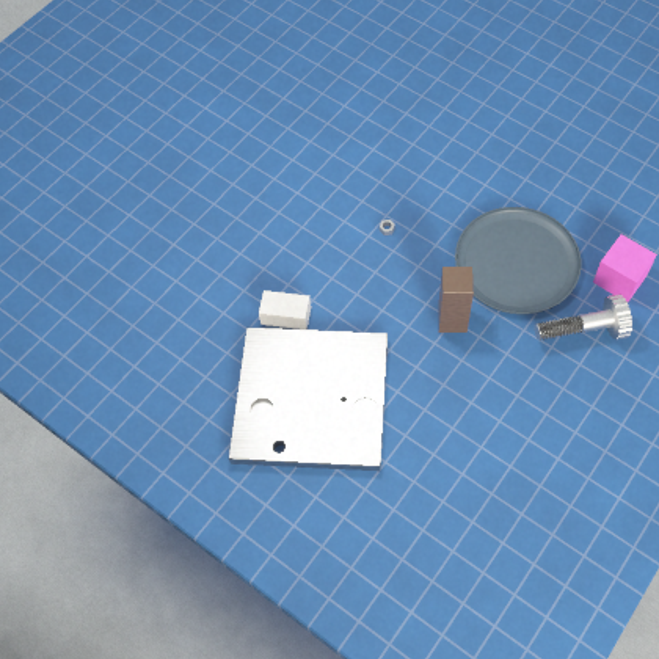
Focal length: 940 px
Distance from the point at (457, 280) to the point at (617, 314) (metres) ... 0.179 m
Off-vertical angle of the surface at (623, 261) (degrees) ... 90 degrees
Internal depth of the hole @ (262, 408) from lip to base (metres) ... 0.008 m
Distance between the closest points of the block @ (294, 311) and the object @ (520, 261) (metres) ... 0.171 m
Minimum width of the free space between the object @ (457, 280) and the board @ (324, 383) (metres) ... 0.057 m
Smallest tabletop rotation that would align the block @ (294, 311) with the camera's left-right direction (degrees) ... 9 degrees
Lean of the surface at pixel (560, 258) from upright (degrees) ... 89 degrees
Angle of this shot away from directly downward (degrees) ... 28 degrees
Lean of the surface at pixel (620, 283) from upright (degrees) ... 1 degree
